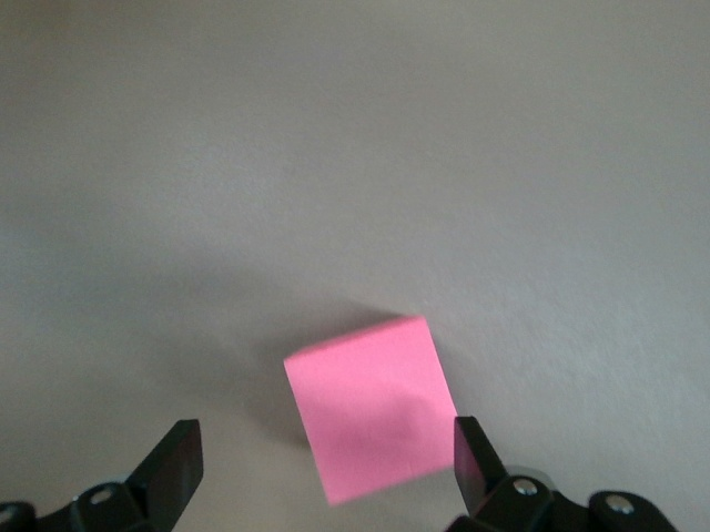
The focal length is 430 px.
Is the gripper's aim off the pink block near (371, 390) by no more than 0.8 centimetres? No
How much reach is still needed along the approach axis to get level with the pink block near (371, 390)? 0.3 inches
